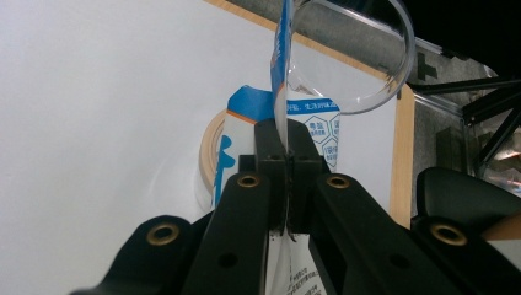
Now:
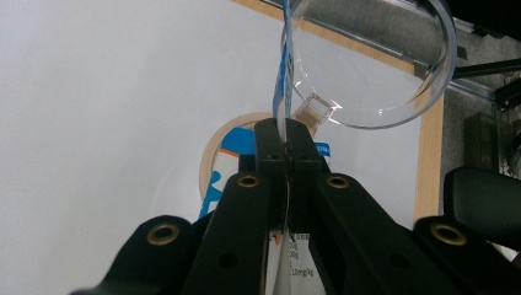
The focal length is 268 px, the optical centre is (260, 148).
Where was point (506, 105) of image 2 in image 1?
[472, 120]
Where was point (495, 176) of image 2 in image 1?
[463, 176]
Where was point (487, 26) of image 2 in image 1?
[453, 49]
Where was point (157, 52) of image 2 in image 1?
[155, 52]
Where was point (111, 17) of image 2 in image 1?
[111, 19]
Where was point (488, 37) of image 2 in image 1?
[455, 59]
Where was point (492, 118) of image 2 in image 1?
[460, 132]
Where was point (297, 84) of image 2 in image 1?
[288, 77]
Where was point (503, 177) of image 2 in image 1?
[470, 178]
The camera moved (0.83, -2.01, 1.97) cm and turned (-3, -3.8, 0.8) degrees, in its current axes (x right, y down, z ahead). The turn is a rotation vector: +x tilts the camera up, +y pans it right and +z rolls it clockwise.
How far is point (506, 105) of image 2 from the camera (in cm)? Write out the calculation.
In image 1: (472, 120)
Lens distortion: small
Without the rotation = (472, 120) rotated by (3, 3.8, -0.8) degrees = (504, 100)
Shift in y = 100 - 105 = -5 px, too small to triangulate
Depth ≈ 122.0 cm
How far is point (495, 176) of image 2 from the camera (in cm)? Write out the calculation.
In image 1: (463, 176)
Lens distortion: small
Without the rotation = (463, 176) rotated by (3, 3.8, -0.8) degrees = (492, 160)
Shift in y = 160 - 176 = -16 px
Pixels from centre = 160 - 148 = 12 px
Depth = (focal length · move down - pixels from centre · move ahead) / shift = (268 · (-2.01) - 12 · 1.97) / (-16) = (-538.68 - 23.64) / (-16) = -562.32 / (-16) = 35.1 cm
